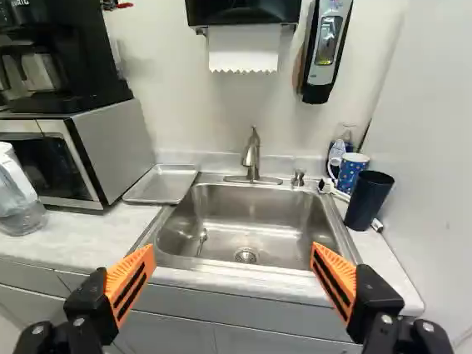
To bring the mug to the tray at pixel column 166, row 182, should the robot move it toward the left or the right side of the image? left
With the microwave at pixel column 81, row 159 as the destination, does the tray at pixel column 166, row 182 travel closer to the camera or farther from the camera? closer
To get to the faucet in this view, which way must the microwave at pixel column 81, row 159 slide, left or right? right
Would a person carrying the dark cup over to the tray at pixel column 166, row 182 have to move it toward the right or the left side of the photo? left
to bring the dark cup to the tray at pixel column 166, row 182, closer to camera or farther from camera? farther
